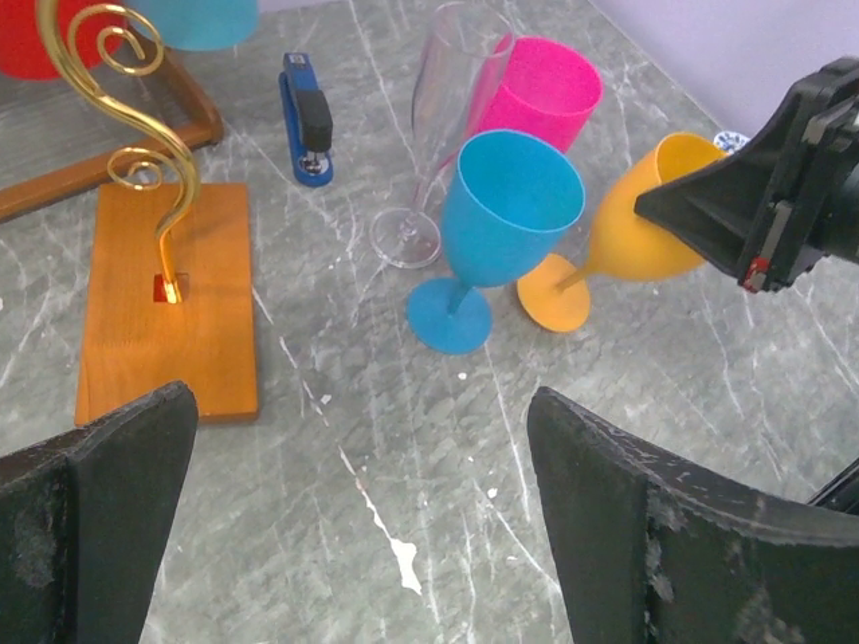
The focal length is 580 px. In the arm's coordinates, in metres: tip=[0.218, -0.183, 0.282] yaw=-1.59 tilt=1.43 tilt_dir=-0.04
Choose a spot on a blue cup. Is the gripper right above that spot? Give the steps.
Blue cup: at (517, 195)
Going straight down, the gripper lands at: (298, 563)
Error right in the picture ≈ 0.126 m
Error up in the picture ≈ 0.228 m
Picture right, in the arm's axes = (cos(yaw), sin(yaw)) = (cos(-1.59), sin(-1.59)) = (-0.019, -1.000)
Picture up, in the arm's axes = (-sin(yaw), cos(yaw)) = (1.000, -0.019)
Move = error right × picture right + error up × picture up = 0.126 × (-0.019, -1.000) + 0.228 × (1.000, -0.019) = (0.226, -0.130) m
Target = tip + move = (0.218, -0.183) + (0.226, -0.130) = (0.444, -0.313) m
Length of the move = √(0.226² + (-0.130)²) = 0.261 m
Lined up (within 0.02 m)? 0.261 ≥ 0.02, so no
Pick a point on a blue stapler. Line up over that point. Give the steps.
Blue stapler: at (304, 99)
Going straight down, the gripper lands at: (298, 563)
Error right in the picture ≈ -0.031 m
Error up in the picture ≈ 0.375 m
Picture right, in the arm's axes = (cos(yaw), sin(yaw)) = (cos(-1.59), sin(-1.59)) = (-0.019, -1.000)
Picture up, in the arm's axes = (-sin(yaw), cos(yaw)) = (1.000, -0.019)
Move = error right × picture right + error up × picture up = -0.031 × (-0.019, -1.000) + 0.375 × (1.000, -0.019) = (0.376, 0.024) m
Target = tip + move = (0.218, -0.183) + (0.376, 0.024) = (0.594, -0.159) m
Length of the move = √(0.376² + 0.024²) = 0.377 m
Lined up before the move (within 0.02 m)? 0.377 ≥ 0.02, so no
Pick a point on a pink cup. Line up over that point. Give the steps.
Pink cup: at (549, 93)
Going straight down, the gripper lands at: (298, 563)
Error right in the picture ≈ 0.163 m
Error up in the picture ≈ 0.337 m
Picture right, in the arm's axes = (cos(yaw), sin(yaw)) = (cos(-1.59), sin(-1.59)) = (-0.019, -1.000)
Picture up, in the arm's axes = (-sin(yaw), cos(yaw)) = (1.000, -0.019)
Move = error right × picture right + error up × picture up = 0.163 × (-0.019, -1.000) + 0.337 × (1.000, -0.019) = (0.334, -0.169) m
Target = tip + move = (0.218, -0.183) + (0.334, -0.169) = (0.552, -0.352) m
Length of the move = √(0.334² + (-0.169)²) = 0.374 m
Lined up before the move (within 0.02 m)? 0.374 ≥ 0.02, so no
